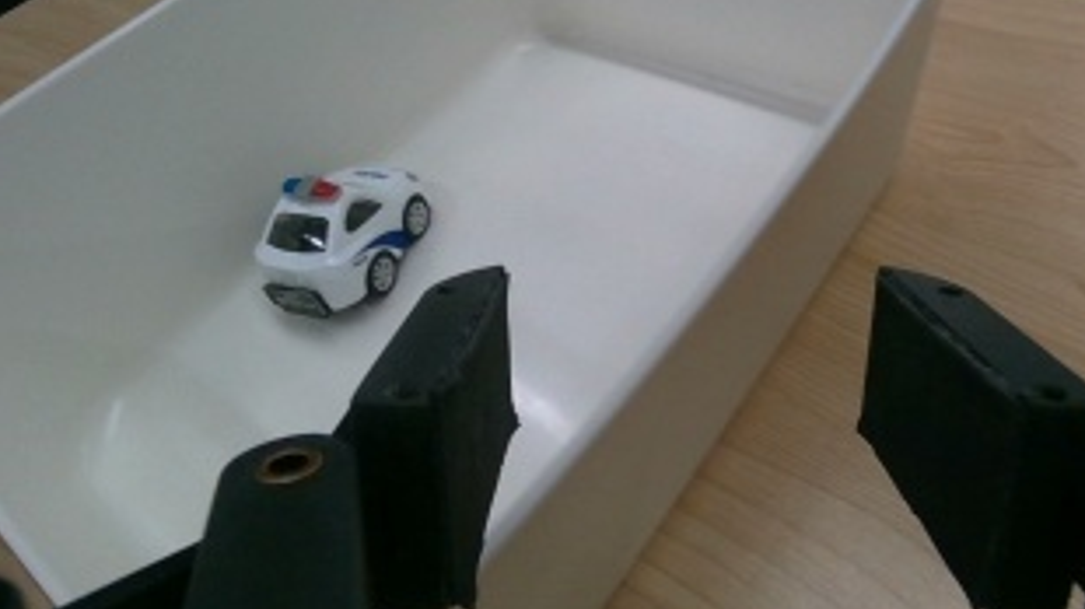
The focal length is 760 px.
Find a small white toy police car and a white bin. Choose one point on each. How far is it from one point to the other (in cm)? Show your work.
Small white toy police car: pixel (351, 218), depth ≈ 25.3 cm
White bin: pixel (635, 85), depth ≈ 31.6 cm
Difference in the image plane ≈ 11.3 cm
Depth difference = 31.6 - 25.3 = 6.3 cm
Distance = √(difference in the image plane² + depth difference²) = √(11.3² + 6.3²) = 12.9 cm
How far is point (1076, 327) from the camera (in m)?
0.218
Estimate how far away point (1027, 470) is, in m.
0.070
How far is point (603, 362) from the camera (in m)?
0.236
